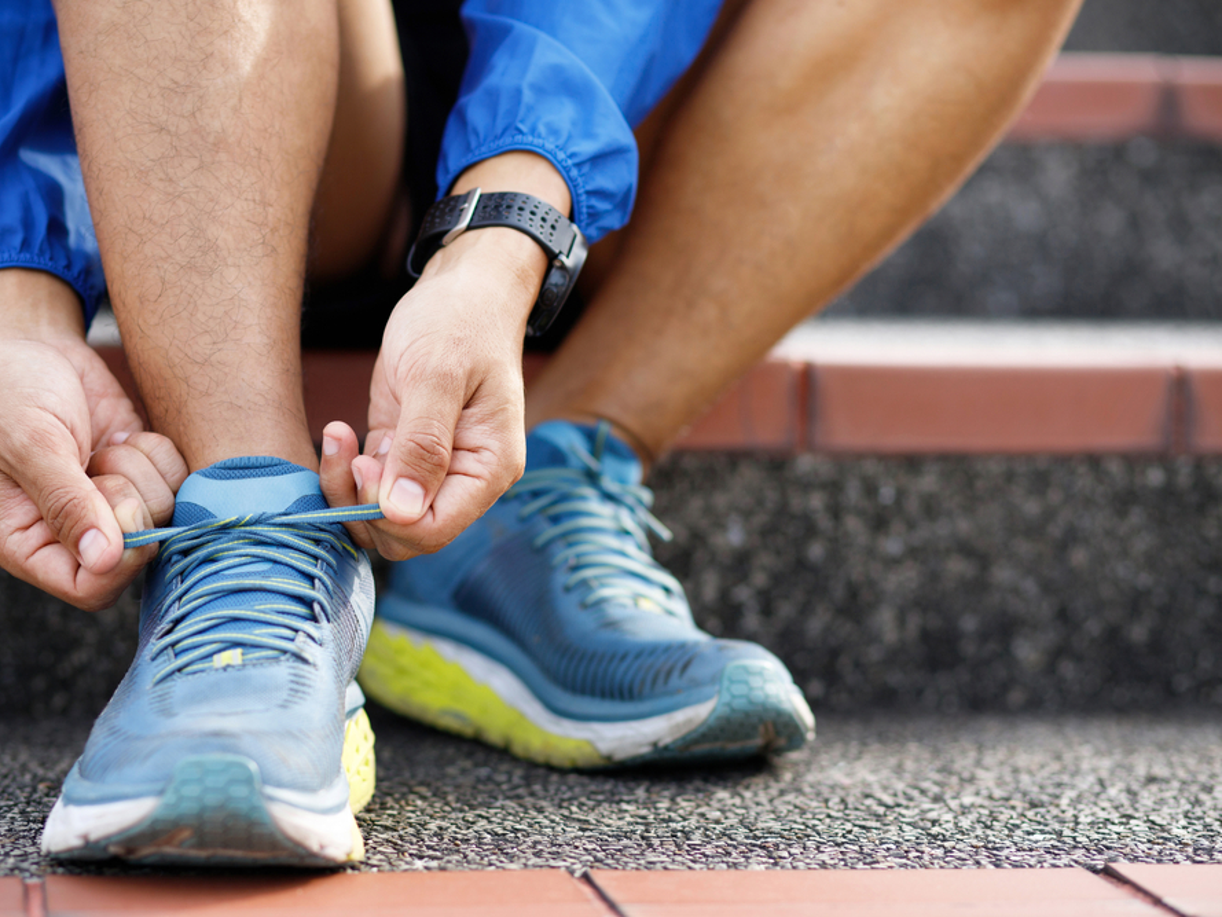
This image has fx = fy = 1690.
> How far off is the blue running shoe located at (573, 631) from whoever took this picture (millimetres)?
About 860 millimetres
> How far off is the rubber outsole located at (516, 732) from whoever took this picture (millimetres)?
About 872 millimetres
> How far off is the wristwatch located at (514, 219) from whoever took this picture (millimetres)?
About 769 millimetres
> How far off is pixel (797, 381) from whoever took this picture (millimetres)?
About 1013 millimetres
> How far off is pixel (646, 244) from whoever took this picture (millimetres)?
About 959 millimetres
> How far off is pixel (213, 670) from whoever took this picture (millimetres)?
About 687 millimetres
